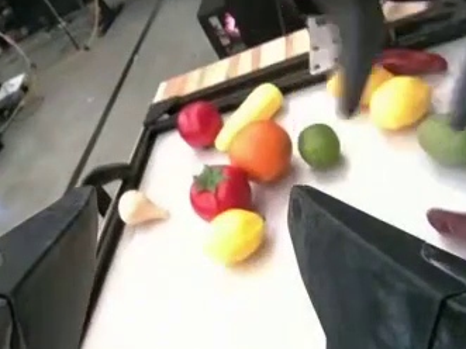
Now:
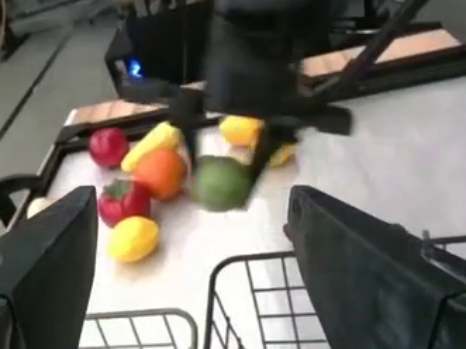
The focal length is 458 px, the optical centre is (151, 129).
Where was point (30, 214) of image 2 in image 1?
[122, 208]
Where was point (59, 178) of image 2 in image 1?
[152, 163]
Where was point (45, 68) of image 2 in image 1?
[143, 36]
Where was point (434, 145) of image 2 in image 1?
out of view
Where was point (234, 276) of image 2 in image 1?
hidden
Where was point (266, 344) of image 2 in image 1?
out of view
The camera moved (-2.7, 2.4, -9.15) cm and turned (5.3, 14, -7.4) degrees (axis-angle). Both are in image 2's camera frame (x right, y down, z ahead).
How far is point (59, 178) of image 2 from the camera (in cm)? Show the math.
Match in image 1: (152, 163)
Lens distortion: small
With the camera's turn undone = (152, 163) rotated by (-5.3, -14, 7.4) degrees = (30, 200)
Disparity in x = 30 - 59 = -29 px
Pixels from centre = 30 - 151 = -121 px
Depth = (focal length · move right - pixels from centre · move ahead) / disparity = (458 · (-2.7) - (-121) · (-9.15)) / (-29) = (-1236.6 - 1107.15) / (-29) = -2343.75 / (-29) = 80.8 cm
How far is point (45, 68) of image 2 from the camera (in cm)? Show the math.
Match in image 1: (143, 36)
Lens distortion: small
With the camera's turn undone = (143, 36) rotated by (-5.3, -14, 7.4) degrees = (39, 70)
Disparity in x = 39 - 45 = -6 px, too small to triangulate
Depth ≈ 417.0 cm
